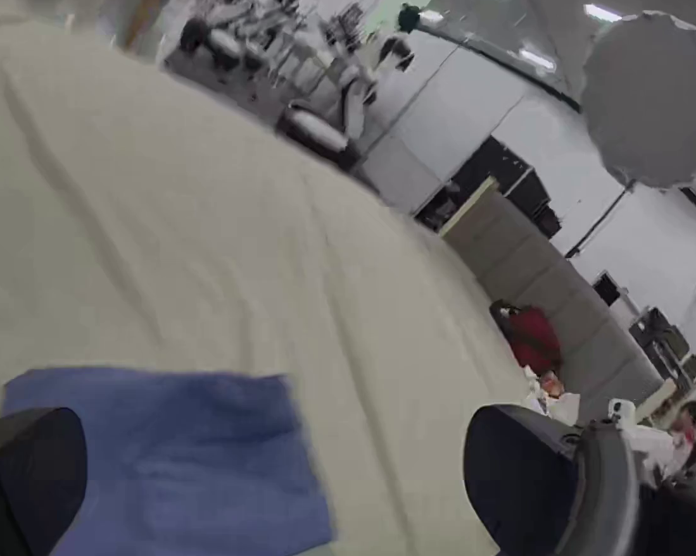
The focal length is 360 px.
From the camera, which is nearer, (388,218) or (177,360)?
(177,360)

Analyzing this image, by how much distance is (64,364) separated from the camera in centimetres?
21.3

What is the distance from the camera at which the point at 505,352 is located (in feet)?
3.448

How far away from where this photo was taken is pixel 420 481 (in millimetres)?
411

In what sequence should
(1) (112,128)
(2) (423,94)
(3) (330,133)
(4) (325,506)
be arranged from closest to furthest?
(4) (325,506), (1) (112,128), (3) (330,133), (2) (423,94)

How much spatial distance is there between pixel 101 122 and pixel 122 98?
145mm

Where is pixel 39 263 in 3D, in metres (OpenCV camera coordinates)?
(-0.275, -0.006, 0.242)

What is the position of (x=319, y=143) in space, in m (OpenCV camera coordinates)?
(-0.197, -1.023, 2.602)

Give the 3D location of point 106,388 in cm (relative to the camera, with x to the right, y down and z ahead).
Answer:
(-17.8, 9.1, 22.4)

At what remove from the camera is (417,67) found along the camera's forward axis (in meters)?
3.456

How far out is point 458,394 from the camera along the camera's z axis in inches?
25.54

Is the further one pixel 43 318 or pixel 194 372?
pixel 194 372

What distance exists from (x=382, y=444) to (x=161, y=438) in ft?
0.868

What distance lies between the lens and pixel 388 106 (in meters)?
3.671

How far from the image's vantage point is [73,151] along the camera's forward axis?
1.181 ft

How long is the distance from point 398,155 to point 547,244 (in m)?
2.458

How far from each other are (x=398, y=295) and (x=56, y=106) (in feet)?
2.415

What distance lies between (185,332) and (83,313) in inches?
4.05

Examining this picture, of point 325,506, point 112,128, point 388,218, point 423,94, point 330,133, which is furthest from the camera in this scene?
point 423,94

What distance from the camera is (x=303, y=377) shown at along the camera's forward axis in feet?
1.313

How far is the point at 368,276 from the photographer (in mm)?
732

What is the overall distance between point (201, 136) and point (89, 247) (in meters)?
0.447

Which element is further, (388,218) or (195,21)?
(195,21)
